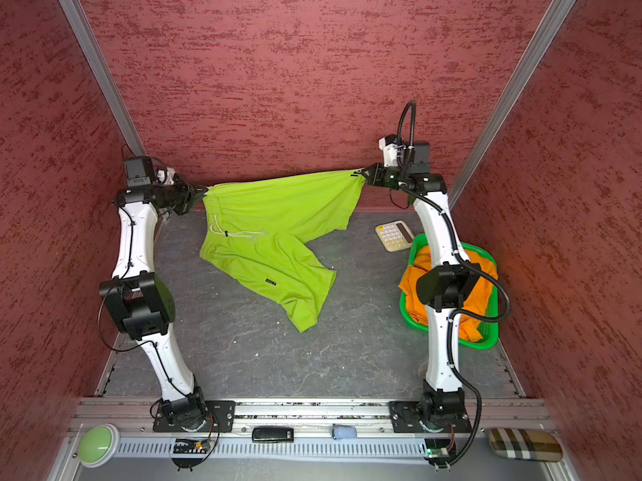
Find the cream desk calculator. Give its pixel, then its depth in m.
(395, 236), 1.139 m
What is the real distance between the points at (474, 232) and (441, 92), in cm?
51.8
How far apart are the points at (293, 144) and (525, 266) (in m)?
0.81
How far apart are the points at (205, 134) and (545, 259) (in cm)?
109.2
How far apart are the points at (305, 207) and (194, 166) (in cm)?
47.8
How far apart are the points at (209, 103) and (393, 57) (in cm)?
56.5
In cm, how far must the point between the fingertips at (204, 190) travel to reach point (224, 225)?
16.7
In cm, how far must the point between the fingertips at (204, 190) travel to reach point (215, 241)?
22.7
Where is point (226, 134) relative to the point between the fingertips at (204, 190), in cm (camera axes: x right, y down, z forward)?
3.5, -21.5, 13.1
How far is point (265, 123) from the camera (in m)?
0.97
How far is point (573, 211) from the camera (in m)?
0.71
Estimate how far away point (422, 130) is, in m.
1.00
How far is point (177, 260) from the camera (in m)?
1.07
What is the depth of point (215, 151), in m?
1.06
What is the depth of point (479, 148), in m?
1.03
